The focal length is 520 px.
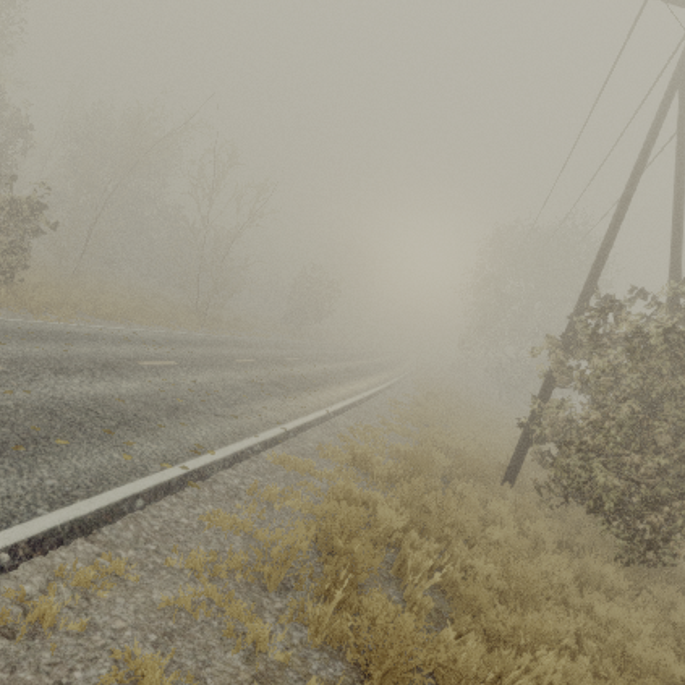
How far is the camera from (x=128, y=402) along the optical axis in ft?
28.0

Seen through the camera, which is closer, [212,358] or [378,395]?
[212,358]

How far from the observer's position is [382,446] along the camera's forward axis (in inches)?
475

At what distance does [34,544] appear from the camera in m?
4.34

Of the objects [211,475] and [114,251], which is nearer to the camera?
[211,475]

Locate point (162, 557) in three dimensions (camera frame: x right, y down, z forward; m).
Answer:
(-1.68, 2.02, 4.94)

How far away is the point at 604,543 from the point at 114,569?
26.4 ft

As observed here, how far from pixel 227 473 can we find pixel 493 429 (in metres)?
15.5

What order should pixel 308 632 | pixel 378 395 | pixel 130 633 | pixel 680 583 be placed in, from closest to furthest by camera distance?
pixel 130 633 < pixel 308 632 < pixel 680 583 < pixel 378 395

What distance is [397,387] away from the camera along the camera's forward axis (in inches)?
1052

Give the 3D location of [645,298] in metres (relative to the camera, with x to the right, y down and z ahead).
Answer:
(6.86, -0.99, 11.58)

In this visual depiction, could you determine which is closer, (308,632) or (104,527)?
(308,632)

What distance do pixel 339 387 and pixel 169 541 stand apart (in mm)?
13319

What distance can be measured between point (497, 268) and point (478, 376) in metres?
13.5

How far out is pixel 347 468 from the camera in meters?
9.72

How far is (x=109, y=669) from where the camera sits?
137 inches

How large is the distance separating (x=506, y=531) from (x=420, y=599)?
123 inches

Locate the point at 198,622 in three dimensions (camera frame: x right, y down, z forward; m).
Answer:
(-1.15, 2.24, 4.20)

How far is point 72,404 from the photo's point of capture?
7.54 metres

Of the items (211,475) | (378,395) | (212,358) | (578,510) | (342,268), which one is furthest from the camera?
(342,268)

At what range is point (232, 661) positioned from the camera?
390 cm

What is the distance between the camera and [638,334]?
8897 mm

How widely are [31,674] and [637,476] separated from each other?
895 cm
